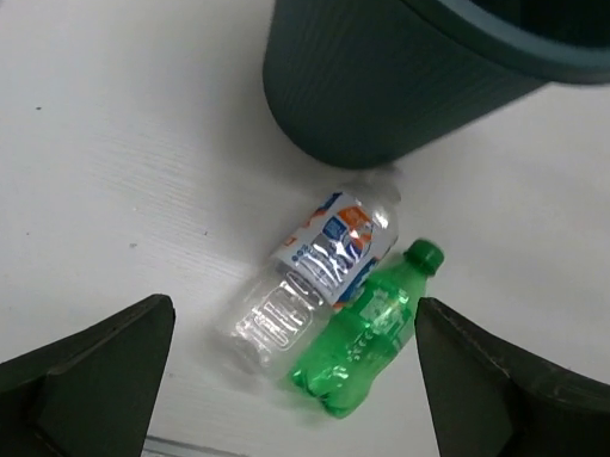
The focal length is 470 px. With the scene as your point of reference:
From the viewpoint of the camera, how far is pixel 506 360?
9.0 cm

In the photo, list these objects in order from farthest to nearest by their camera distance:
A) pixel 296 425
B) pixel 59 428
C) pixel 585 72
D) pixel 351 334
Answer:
pixel 296 425
pixel 351 334
pixel 585 72
pixel 59 428

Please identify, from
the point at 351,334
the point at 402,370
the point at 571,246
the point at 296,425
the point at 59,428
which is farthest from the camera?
the point at 571,246

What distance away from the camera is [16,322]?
333 mm

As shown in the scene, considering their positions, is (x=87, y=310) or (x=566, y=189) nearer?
(x=87, y=310)

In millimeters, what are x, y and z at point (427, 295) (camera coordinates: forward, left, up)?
(423, -112, -61)

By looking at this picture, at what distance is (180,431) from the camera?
34.8cm

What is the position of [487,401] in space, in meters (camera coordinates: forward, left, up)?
(0.087, -0.035, -0.033)

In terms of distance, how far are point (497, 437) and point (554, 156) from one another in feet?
1.58

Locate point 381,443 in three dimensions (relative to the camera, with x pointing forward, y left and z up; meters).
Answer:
(0.387, -0.065, -0.182)

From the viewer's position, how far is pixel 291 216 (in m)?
0.40

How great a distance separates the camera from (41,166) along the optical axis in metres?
0.36

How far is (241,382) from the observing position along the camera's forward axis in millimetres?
366

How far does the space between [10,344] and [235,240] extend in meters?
0.18

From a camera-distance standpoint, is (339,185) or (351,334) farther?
(339,185)

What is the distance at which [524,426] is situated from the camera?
7.1 cm

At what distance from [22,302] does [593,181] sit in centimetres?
55.2

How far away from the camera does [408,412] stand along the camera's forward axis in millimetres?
398

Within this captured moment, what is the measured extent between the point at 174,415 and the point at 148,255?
4.89 inches

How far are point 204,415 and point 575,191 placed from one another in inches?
16.92

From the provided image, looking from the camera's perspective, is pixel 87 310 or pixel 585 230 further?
pixel 585 230

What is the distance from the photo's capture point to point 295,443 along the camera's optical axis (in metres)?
0.37

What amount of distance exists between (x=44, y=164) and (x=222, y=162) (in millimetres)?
135
